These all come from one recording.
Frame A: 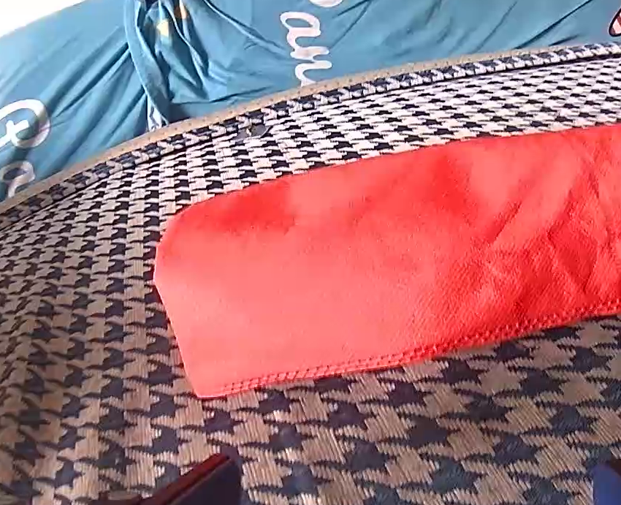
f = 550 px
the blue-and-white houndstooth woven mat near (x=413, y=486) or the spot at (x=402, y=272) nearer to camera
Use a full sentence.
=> Of the blue-and-white houndstooth woven mat near (x=413, y=486) and the spot at (x=402, y=272), the camera is closer to the blue-and-white houndstooth woven mat near (x=413, y=486).
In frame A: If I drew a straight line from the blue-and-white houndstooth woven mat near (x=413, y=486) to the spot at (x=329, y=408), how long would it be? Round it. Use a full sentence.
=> The Euclidean distance from the blue-and-white houndstooth woven mat near (x=413, y=486) to the spot at (x=329, y=408) measures 5 cm.
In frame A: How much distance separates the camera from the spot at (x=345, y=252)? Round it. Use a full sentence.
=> The range from the camera to the spot at (x=345, y=252) is 21 cm.
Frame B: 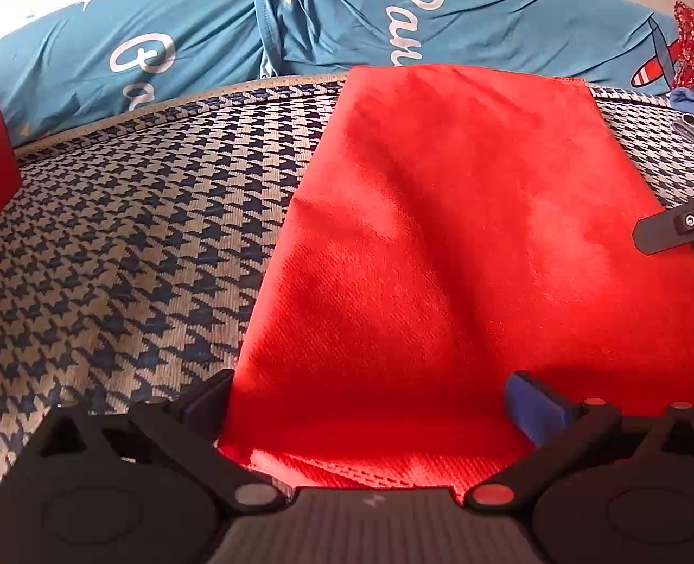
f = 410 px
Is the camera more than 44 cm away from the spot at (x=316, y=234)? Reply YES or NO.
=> NO
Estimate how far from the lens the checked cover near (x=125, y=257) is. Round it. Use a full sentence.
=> The checked cover near (x=125, y=257) sits 22 cm from the camera.
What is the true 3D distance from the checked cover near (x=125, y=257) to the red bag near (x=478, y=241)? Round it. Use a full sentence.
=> The distance of the checked cover near (x=125, y=257) from the red bag near (x=478, y=241) is about 20 cm.
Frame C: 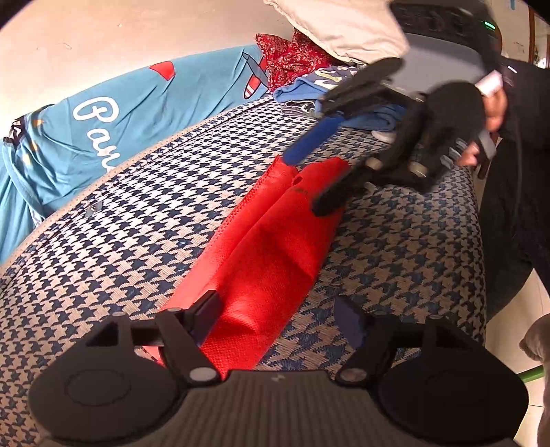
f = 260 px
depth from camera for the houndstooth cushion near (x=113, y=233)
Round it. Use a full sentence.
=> In this image, the depth of the houndstooth cushion near (x=113, y=233) is roughly 25 cm.
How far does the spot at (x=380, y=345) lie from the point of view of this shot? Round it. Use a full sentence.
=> Along the camera's viewing axis, the spot at (x=380, y=345) is 7 cm out.
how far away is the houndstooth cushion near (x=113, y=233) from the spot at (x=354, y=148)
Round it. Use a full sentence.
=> The straight-line distance between the spot at (x=354, y=148) and the houndstooth cushion near (x=113, y=233) is 38 cm.
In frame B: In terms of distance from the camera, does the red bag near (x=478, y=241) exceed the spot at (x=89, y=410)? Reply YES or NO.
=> YES
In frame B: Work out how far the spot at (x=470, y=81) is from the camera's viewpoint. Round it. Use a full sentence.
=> The z-distance from the camera to the spot at (x=470, y=81) is 32 cm.
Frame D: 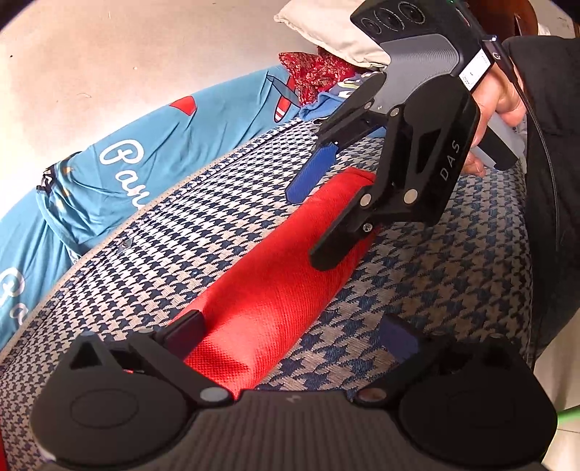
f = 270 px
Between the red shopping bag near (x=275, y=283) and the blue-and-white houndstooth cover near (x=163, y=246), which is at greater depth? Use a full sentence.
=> Ranking the red shopping bag near (x=275, y=283) and the blue-and-white houndstooth cover near (x=163, y=246) by depth, the farther comes out as the blue-and-white houndstooth cover.
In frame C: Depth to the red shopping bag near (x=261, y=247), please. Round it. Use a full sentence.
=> The camera sees the red shopping bag near (x=261, y=247) at a depth of 15 cm.
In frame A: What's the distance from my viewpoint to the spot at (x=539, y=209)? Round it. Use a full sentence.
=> In camera coordinates, the spot at (x=539, y=209) has a depth of 21 cm.
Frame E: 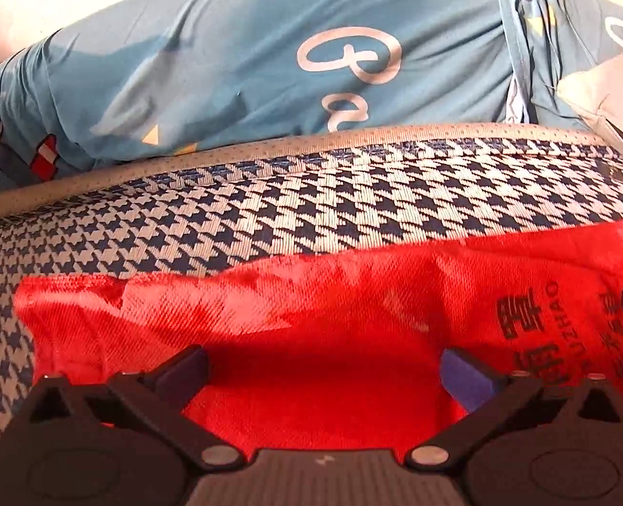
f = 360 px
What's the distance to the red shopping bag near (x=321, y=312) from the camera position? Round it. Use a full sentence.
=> Measured from the camera, the red shopping bag near (x=321, y=312) is 14 cm away.
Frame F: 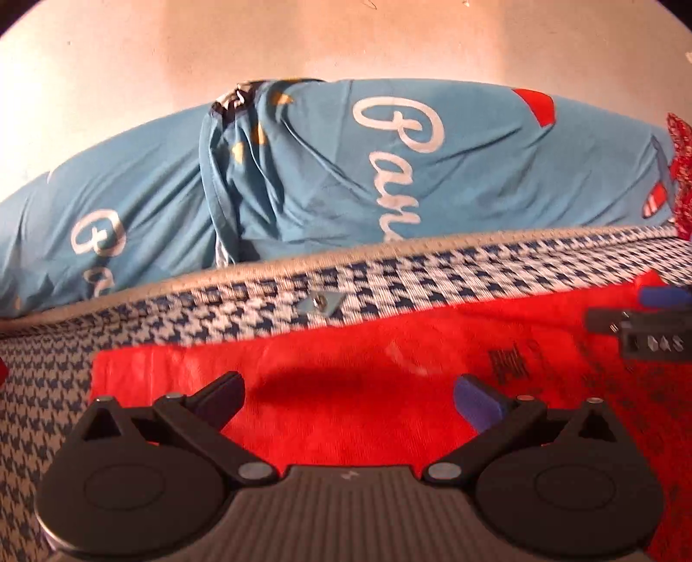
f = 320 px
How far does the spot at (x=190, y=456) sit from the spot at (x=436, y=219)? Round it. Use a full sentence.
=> The distance separating the spot at (x=436, y=219) and the spot at (x=190, y=456) is roughly 27 cm.
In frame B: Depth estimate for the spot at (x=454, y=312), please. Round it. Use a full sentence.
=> The distance from the camera to the spot at (x=454, y=312) is 17 cm.
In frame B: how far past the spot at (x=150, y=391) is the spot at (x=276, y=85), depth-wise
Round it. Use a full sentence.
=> The depth offset of the spot at (x=276, y=85) relative to the spot at (x=150, y=391) is 23 cm.
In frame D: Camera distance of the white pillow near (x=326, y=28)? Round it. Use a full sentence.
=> The camera is separated from the white pillow near (x=326, y=28) by 41 cm.
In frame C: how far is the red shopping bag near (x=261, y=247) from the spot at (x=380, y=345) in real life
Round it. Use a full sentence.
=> The spot at (x=380, y=345) and the red shopping bag near (x=261, y=247) are 10 cm apart.
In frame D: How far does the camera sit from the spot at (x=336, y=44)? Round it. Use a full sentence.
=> The spot at (x=336, y=44) lies at roughly 43 cm from the camera.
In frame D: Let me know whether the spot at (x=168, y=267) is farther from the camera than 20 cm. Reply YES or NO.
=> YES
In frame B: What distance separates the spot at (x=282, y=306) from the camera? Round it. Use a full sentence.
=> The range from the camera to the spot at (x=282, y=306) is 15 cm.
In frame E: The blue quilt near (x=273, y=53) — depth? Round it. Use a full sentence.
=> The blue quilt near (x=273, y=53) sits 26 cm from the camera.
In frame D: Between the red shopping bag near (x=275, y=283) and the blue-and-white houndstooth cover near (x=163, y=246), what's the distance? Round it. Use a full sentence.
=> The direct distance between the red shopping bag near (x=275, y=283) and the blue-and-white houndstooth cover near (x=163, y=246) works out to 24 cm.
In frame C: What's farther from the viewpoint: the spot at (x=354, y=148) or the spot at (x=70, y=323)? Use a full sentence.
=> Between the spot at (x=354, y=148) and the spot at (x=70, y=323), the one lying at greater depth is the spot at (x=354, y=148).
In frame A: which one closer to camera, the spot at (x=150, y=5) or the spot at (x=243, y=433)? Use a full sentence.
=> Between the spot at (x=150, y=5) and the spot at (x=243, y=433), the one closer to the camera is the spot at (x=243, y=433).
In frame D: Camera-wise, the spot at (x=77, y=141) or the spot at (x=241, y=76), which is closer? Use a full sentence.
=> The spot at (x=77, y=141) and the spot at (x=241, y=76) differ in depth, and the closer of them is the spot at (x=77, y=141).
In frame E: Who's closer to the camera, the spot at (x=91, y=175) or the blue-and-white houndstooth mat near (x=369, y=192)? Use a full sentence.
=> The nearer to the camera, of the spot at (x=91, y=175) and the blue-and-white houndstooth mat near (x=369, y=192), is the blue-and-white houndstooth mat near (x=369, y=192).
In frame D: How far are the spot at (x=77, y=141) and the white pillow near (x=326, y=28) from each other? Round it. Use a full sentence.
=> Going straight from the spot at (x=77, y=141) to the white pillow near (x=326, y=28) covers 56 cm.
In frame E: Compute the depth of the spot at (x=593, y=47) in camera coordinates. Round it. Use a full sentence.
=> Relative to the camera, the spot at (x=593, y=47) sits at a depth of 23 cm.
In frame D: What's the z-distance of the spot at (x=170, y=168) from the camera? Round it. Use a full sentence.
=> The scene depth at the spot at (x=170, y=168) is 46 cm.
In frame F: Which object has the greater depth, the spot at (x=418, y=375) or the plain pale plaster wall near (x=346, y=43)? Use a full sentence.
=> Given the spot at (x=418, y=375) and the plain pale plaster wall near (x=346, y=43), the farther one from the lens is the plain pale plaster wall near (x=346, y=43).
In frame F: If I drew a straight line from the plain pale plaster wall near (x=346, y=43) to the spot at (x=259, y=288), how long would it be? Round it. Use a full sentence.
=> Measured point to point, the plain pale plaster wall near (x=346, y=43) and the spot at (x=259, y=288) are 29 cm apart.
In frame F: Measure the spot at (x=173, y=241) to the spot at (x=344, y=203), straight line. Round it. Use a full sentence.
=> Taking depth into account, the spot at (x=173, y=241) and the spot at (x=344, y=203) are 16 cm apart.
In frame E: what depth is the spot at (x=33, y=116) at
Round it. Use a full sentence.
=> The camera sees the spot at (x=33, y=116) at a depth of 27 cm.
